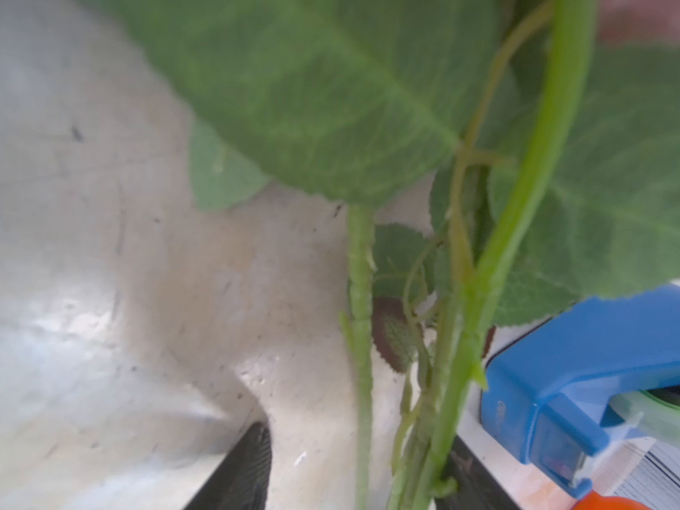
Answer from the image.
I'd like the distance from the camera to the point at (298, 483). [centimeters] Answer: 10.6cm
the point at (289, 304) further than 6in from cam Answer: no
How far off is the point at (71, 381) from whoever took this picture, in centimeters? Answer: 6.0cm
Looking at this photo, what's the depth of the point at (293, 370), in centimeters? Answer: 8.5cm
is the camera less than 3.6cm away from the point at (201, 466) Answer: no
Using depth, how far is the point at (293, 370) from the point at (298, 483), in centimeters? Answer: 5.3cm
